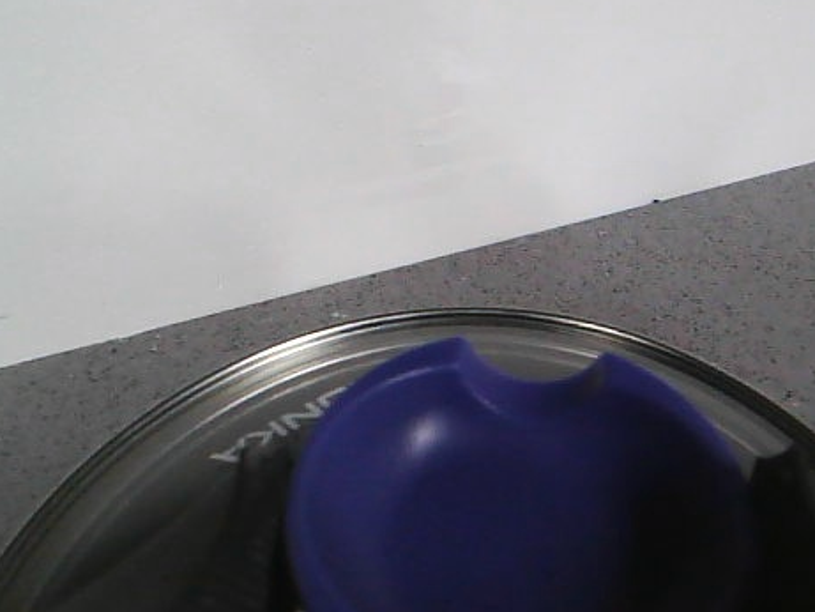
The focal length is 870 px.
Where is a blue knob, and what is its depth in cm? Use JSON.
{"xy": [520, 550], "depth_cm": 11.8}
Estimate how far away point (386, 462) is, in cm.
12.2
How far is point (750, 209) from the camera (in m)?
0.505
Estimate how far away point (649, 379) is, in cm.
13.3
